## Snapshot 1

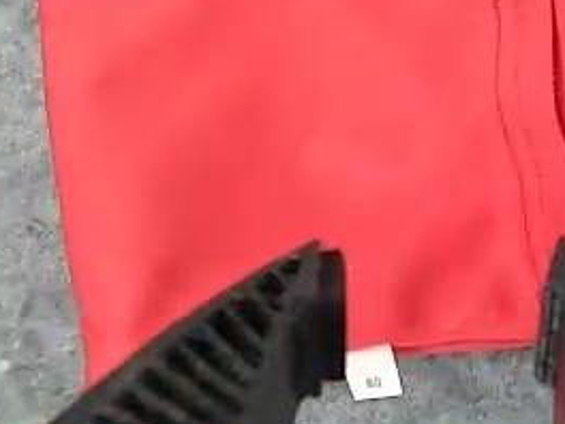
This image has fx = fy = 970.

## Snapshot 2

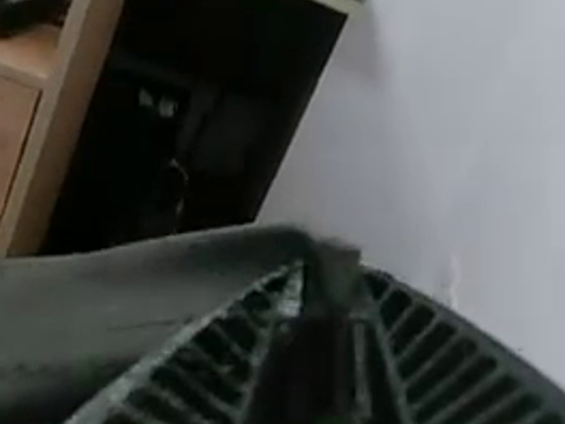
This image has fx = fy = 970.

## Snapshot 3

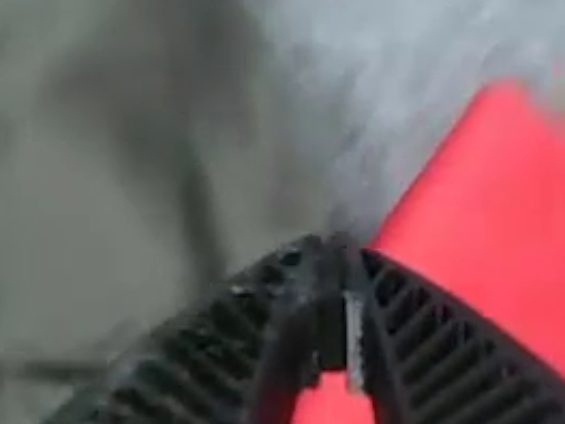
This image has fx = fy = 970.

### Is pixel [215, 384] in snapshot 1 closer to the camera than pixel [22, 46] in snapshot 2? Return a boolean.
True

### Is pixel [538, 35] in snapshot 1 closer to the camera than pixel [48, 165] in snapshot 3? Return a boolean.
False

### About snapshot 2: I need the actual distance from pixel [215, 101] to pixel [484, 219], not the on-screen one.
51.9 cm

